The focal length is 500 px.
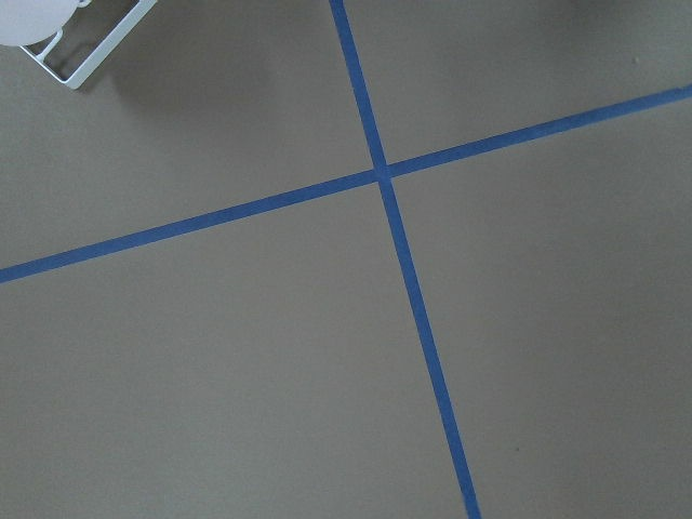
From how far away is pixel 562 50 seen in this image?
0.374 m

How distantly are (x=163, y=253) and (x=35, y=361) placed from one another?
5.00 inches

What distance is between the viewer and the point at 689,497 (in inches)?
15.09

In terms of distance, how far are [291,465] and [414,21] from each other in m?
0.345

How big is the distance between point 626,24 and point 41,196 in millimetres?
455

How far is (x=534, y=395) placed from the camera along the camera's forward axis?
0.380 m

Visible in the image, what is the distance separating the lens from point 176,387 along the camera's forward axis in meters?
0.378

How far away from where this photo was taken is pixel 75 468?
379 mm

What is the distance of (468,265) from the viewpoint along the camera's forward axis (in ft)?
1.239

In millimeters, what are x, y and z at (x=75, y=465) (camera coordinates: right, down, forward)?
(-205, 154, 379)

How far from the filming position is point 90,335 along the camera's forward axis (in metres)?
0.377

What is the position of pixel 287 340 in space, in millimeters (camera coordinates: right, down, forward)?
(-45, 58, 378)

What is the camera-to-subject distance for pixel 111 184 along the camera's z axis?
0.374m

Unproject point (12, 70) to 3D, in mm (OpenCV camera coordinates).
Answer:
(-248, -142, 371)

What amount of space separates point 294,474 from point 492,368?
17.0 cm

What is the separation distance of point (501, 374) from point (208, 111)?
29.4cm

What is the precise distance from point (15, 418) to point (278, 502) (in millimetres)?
208

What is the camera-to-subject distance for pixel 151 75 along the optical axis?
37.2cm
